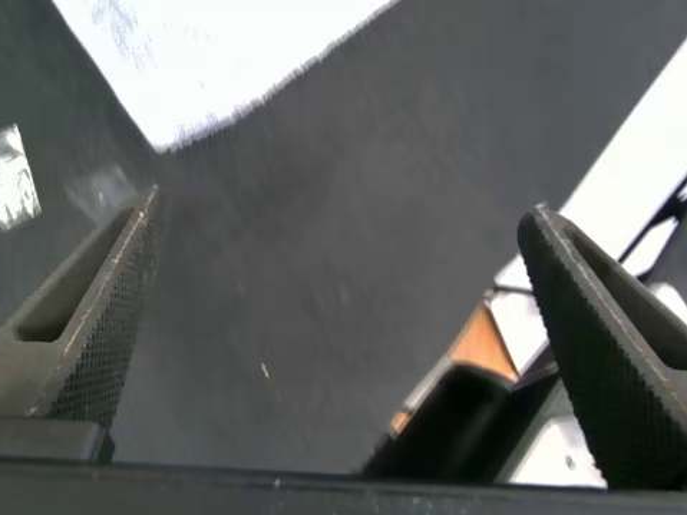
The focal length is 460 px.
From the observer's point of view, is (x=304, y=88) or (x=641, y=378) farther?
(x=304, y=88)

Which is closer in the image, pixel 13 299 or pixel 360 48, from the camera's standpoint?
pixel 13 299

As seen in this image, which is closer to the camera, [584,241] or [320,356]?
[584,241]

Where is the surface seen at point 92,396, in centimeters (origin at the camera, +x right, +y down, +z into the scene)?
(-4.3, 2.4, 7.4)

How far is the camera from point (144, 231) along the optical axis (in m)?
0.10

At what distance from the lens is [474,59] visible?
27.1 centimetres

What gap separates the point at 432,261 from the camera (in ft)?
0.86

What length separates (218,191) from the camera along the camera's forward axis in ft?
0.61

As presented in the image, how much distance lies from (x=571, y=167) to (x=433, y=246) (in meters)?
0.14

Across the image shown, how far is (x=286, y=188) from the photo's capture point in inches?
8.08

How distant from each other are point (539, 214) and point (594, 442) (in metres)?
0.05

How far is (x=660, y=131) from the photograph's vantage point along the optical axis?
411mm

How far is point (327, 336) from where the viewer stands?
22.4 cm

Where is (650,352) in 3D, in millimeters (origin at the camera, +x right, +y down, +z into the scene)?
(51, 16, 84)

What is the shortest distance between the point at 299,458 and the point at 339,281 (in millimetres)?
86

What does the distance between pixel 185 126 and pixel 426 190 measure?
0.14 metres

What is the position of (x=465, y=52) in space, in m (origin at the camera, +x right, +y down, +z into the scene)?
(0.067, -0.115, 0.267)

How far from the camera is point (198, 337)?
0.19m

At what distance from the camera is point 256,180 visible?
0.20 m

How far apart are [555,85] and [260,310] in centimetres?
24.8

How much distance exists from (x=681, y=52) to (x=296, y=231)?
400 millimetres

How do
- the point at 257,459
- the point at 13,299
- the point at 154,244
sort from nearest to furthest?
the point at 154,244 < the point at 13,299 < the point at 257,459

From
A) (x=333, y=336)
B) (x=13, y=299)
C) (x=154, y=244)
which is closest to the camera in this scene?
(x=154, y=244)
